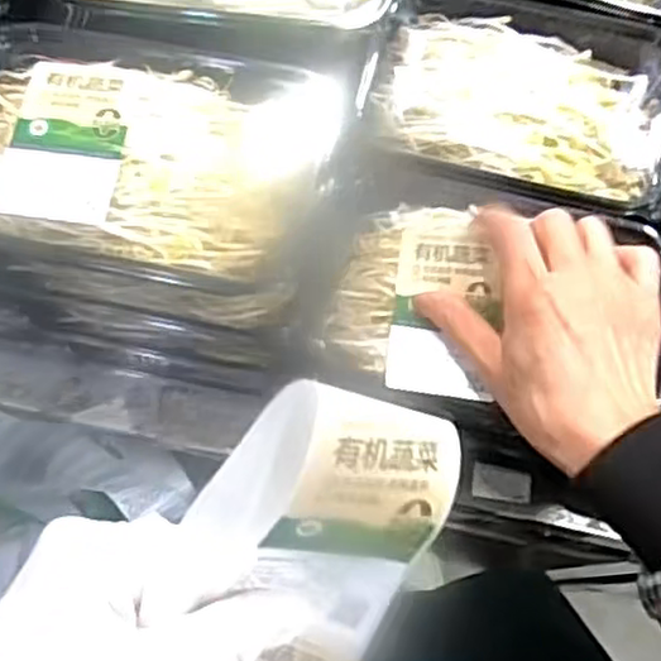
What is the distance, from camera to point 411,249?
46.1 centimetres

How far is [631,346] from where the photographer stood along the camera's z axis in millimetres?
403

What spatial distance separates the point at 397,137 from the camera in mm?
489

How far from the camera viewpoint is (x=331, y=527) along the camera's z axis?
0.853 ft

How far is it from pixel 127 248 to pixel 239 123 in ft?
0.290

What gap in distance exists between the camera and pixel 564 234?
42.9cm

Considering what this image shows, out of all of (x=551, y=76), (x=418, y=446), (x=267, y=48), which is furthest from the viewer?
(x=551, y=76)

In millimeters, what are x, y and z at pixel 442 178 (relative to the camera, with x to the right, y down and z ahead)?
(64, -86, 488)

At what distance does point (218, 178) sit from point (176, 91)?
0.169 feet

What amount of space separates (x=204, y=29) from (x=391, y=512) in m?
0.287

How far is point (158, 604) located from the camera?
271 mm

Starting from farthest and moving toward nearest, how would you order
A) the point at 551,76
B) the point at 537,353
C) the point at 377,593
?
the point at 551,76, the point at 537,353, the point at 377,593

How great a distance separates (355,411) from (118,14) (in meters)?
0.295

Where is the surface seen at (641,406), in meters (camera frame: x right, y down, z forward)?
(0.140, 0.034, 0.395)

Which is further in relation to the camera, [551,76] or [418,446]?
[551,76]

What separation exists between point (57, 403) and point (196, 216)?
11.31 inches

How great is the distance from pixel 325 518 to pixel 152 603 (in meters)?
0.063

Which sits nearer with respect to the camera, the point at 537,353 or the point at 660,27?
the point at 537,353

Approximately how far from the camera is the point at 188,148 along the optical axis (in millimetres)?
413

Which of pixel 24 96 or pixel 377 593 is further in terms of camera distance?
pixel 24 96

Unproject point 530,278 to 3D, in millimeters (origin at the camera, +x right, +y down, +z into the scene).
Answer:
(94, -25, 407)

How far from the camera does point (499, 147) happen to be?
1.615 feet

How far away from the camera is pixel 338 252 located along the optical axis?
1.559 ft
